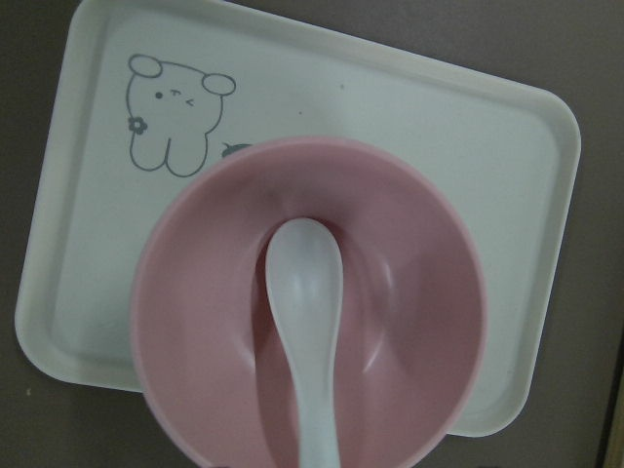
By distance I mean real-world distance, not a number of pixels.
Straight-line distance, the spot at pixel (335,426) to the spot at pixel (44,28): 25.8 cm.
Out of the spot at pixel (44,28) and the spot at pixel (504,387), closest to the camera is the spot at pixel (44,28).
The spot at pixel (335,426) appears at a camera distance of 21.2 cm.
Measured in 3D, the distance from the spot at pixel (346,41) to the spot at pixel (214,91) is 8.2 cm.
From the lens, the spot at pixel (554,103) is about 28.6 cm away.
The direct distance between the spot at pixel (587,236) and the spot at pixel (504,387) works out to 11.7 cm.
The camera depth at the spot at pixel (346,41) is 26.3 cm.
